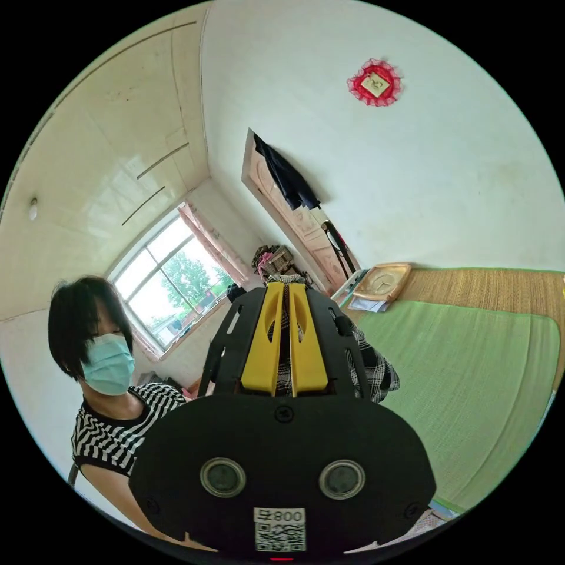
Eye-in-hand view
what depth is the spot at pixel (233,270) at Maybe 358.5 centimeters.
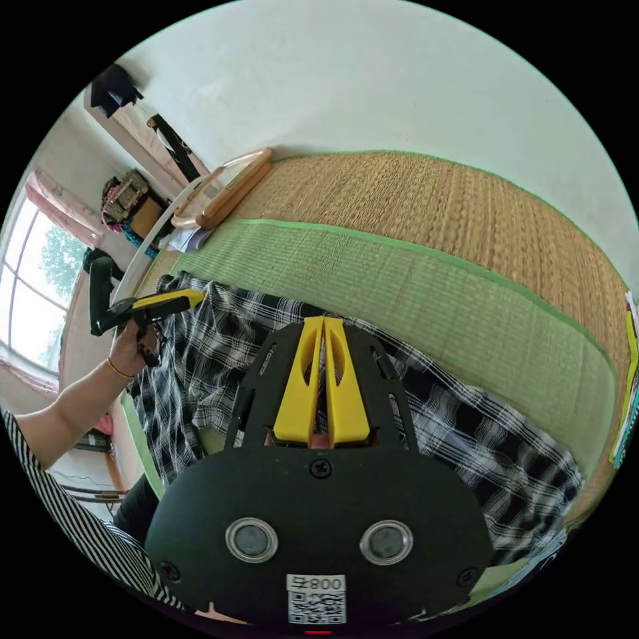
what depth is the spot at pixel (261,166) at Maybe 45.5 centimeters.
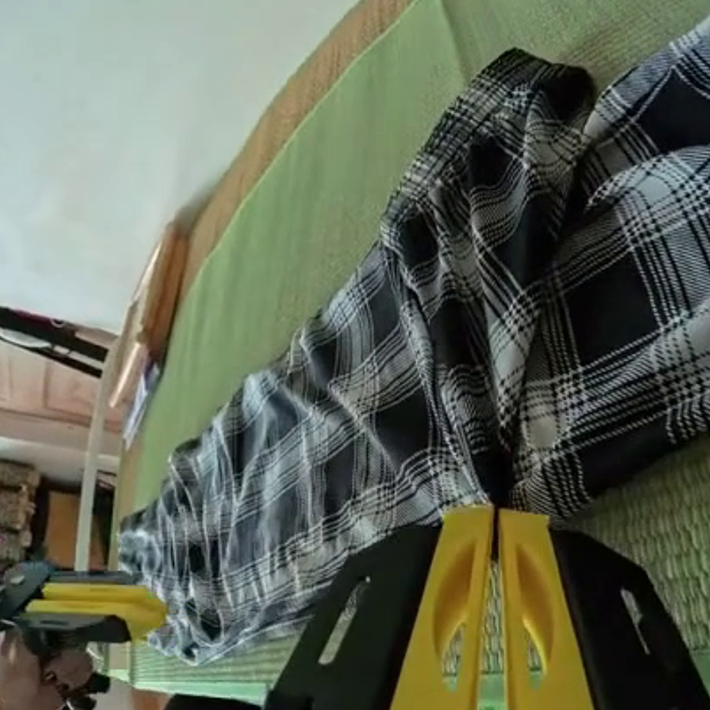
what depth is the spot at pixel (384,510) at Maybe 25.6 centimeters.
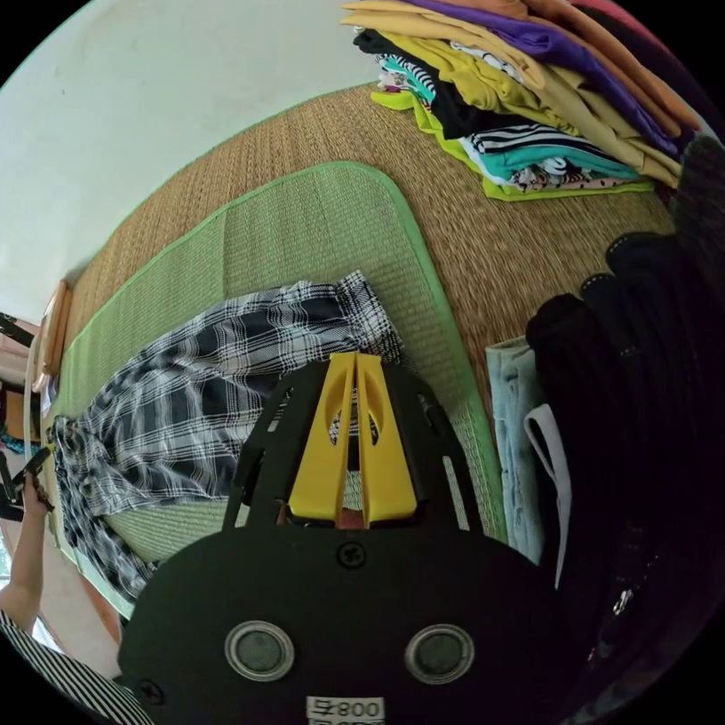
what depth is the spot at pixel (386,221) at Maybe 22.4 centimeters.
